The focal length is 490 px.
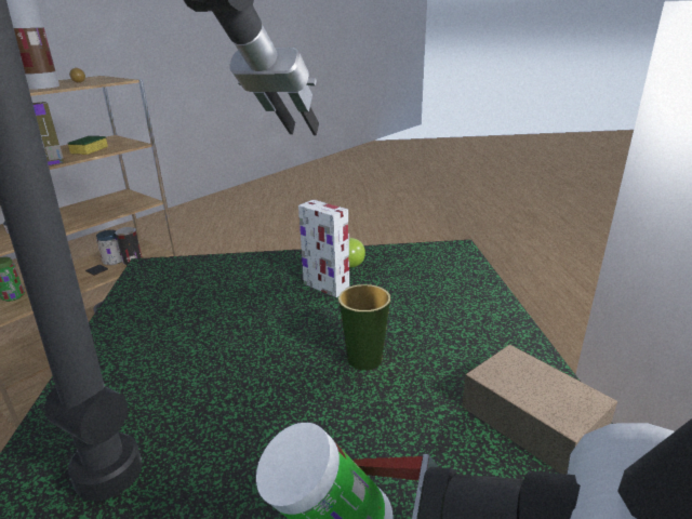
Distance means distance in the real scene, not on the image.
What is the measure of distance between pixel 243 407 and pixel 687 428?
21.57 inches

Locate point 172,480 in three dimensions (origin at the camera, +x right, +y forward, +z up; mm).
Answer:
(-206, 585, -263)

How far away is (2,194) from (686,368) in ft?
3.827

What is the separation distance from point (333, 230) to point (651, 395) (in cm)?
81.8

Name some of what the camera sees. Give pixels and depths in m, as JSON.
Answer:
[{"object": "cup", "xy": [364, 324], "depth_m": 0.708}, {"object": "box", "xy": [535, 404], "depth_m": 0.603}]

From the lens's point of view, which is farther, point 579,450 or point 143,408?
point 143,408

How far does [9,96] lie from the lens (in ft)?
1.296

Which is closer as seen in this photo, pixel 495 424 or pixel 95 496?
pixel 95 496

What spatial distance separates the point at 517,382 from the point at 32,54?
148.1 centimetres

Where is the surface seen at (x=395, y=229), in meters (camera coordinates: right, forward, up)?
(0.298, 2.979, 0.180)

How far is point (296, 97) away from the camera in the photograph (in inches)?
27.14

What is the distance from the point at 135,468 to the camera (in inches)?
22.84

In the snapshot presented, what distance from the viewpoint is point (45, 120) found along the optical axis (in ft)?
4.496

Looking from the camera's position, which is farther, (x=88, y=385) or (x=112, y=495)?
(x=112, y=495)

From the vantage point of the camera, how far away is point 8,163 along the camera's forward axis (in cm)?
41.0

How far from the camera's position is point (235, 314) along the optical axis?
90.7 centimetres

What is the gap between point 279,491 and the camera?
1.219ft

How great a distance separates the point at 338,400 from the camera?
69.9cm
